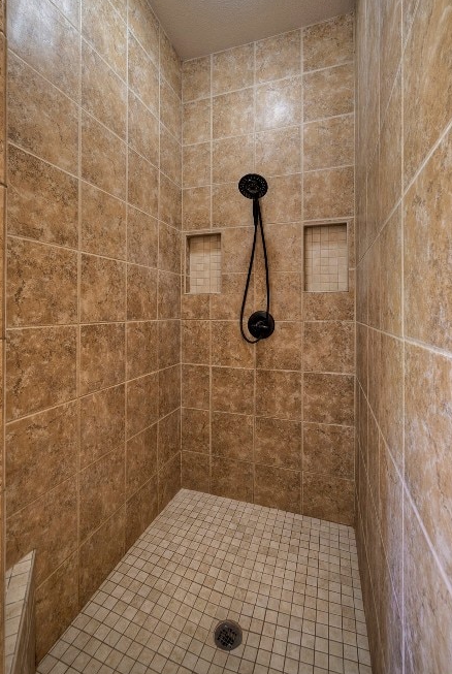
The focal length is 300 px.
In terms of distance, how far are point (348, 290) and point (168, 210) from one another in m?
1.14

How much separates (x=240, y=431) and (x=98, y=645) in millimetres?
1059

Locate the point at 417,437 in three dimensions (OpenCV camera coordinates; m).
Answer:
(0.33, 0.17, 0.53)

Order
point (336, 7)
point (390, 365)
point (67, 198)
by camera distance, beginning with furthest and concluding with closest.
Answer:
point (336, 7) > point (67, 198) > point (390, 365)

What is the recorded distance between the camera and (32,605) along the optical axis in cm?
100

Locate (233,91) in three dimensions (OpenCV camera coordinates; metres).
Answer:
(0.05, -1.50, 1.76)

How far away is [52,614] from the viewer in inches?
44.1

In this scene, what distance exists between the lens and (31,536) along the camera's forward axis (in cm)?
103

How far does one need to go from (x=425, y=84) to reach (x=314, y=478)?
178 cm

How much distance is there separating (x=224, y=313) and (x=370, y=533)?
4.10 ft

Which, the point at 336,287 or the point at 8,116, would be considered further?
the point at 336,287

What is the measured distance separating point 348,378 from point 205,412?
882 millimetres

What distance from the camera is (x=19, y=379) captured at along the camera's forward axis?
0.95 metres

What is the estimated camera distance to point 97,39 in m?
1.17

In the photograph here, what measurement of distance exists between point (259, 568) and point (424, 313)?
4.72ft

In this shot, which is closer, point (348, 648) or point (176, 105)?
point (348, 648)

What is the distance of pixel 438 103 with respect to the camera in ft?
1.34

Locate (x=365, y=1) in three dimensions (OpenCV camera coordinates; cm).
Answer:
(56, -134, 112)

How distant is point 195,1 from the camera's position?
1460mm

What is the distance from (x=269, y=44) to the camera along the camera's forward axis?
1676 millimetres

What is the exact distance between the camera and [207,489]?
1.99 m

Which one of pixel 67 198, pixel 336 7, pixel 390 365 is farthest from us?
pixel 336 7
